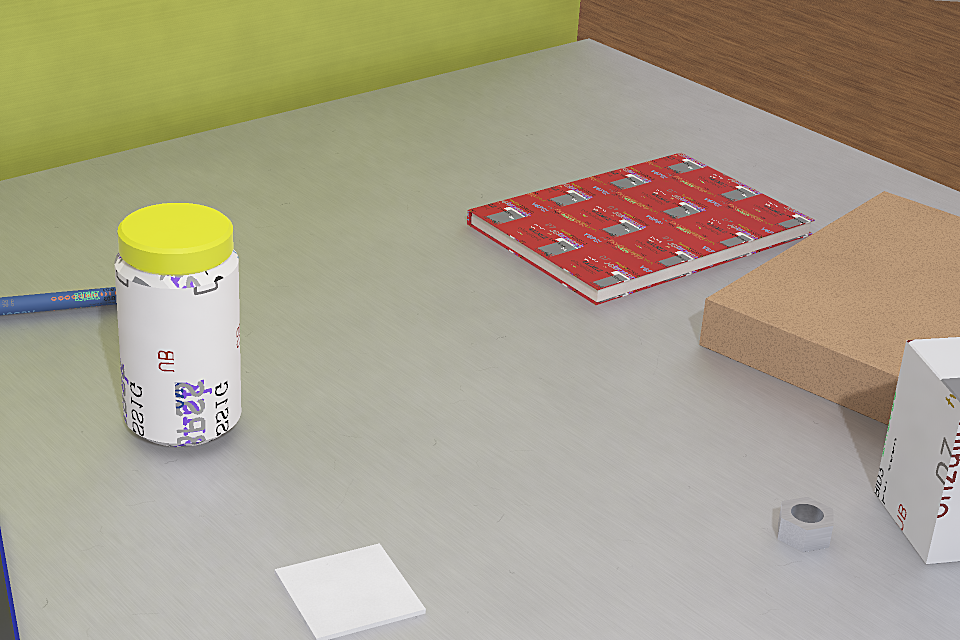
Figure out whether the tile near (349,592) or the spot at pixel (753,250) is nearer the camera.
=> tile near (349,592)
At what distance from the camera does the spot at pixel (791,347) appear, in cm? Just the number.
=> 93.8
What distance separates the jar near (178,323) from the camera, in cm? Just the number.
=> 81.3
I'd like to know the distance between the tile near (349,592) and the book near (638,226). Measure in cm. Just the number.
=> 42.8
